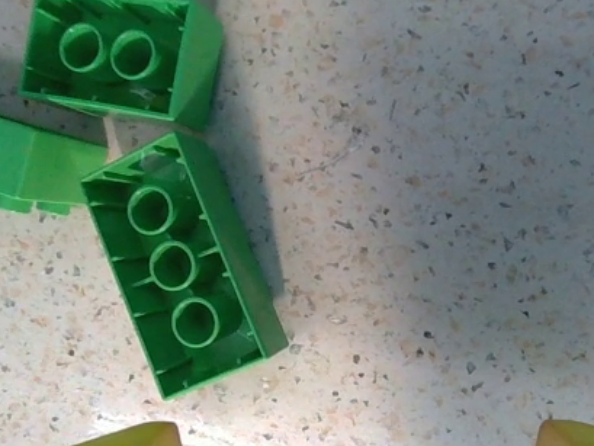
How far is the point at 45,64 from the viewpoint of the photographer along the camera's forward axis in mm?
167

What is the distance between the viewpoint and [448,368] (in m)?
0.151

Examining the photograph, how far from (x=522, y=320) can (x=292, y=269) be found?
0.065 m

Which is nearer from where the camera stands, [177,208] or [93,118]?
[177,208]

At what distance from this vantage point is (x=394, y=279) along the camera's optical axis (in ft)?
0.513

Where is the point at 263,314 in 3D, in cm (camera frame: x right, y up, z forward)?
(-0.8, -2.4, 15.0)

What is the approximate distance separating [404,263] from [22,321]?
12.4cm

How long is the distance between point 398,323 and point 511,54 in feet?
0.260

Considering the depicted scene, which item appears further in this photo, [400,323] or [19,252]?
[19,252]

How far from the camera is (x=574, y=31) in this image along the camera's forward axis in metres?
0.145

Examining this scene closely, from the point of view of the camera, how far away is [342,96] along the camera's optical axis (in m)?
0.162

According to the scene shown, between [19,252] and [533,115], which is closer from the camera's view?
[533,115]

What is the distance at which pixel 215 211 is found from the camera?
0.154 meters

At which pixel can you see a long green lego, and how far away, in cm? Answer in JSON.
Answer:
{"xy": [182, 266], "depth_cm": 15.8}

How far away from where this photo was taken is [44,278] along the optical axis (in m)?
0.188

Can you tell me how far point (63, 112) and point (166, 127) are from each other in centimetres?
3.7

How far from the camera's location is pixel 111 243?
157 mm

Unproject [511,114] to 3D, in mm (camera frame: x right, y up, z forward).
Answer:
(58, 29, 149)
